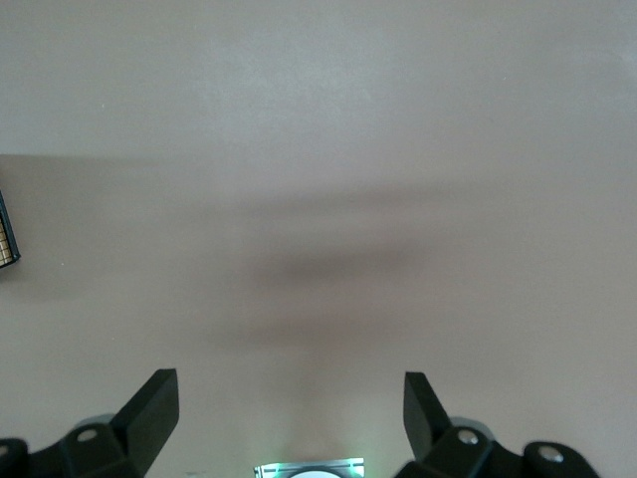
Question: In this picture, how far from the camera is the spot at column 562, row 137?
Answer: approximately 537 mm

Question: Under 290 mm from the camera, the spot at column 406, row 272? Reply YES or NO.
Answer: NO

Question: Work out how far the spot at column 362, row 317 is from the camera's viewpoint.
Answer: approximately 609 mm

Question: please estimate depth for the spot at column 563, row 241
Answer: approximately 578 mm

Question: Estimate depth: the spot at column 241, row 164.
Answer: approximately 543 mm

